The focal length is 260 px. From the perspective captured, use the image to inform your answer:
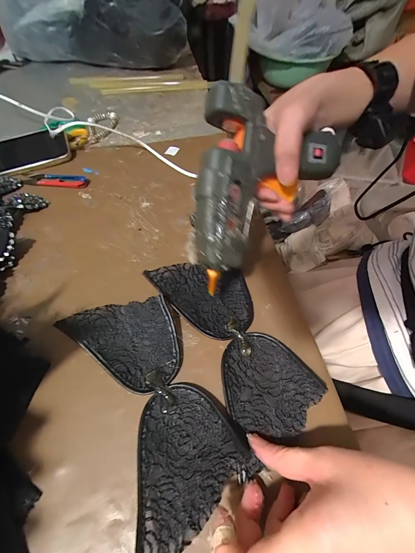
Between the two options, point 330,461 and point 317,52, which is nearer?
point 330,461

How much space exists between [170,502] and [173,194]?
0.354 meters

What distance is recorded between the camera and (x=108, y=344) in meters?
0.257

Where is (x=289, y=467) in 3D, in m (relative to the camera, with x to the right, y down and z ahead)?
(0.057, 0.132, 0.178)

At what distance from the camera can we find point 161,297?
10.34 inches

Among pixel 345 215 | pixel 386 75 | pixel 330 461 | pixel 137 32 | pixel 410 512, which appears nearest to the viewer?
pixel 410 512

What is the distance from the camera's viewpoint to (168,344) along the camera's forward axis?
256 millimetres

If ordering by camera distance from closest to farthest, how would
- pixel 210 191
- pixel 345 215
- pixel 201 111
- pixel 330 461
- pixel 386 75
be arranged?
1. pixel 330 461
2. pixel 210 191
3. pixel 386 75
4. pixel 201 111
5. pixel 345 215

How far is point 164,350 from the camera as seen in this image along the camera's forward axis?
0.836 ft

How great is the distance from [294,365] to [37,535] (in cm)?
23.8

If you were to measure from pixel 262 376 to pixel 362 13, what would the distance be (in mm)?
1410

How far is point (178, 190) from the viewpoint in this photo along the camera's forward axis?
15.45 inches

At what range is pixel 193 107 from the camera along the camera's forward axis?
0.530 m

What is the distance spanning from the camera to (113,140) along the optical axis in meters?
0.480

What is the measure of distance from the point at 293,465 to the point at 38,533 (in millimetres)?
193

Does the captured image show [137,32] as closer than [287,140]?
No

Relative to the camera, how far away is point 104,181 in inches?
16.06

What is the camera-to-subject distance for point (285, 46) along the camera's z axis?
2.918ft

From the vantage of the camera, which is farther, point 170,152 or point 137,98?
point 137,98

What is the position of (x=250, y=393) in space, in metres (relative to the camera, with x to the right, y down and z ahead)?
(0.039, 0.107, 0.234)

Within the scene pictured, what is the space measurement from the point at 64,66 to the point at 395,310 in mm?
937

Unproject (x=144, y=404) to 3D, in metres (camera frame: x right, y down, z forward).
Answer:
(-0.056, 0.115, 0.231)

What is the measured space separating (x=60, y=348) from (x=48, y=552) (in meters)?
0.154
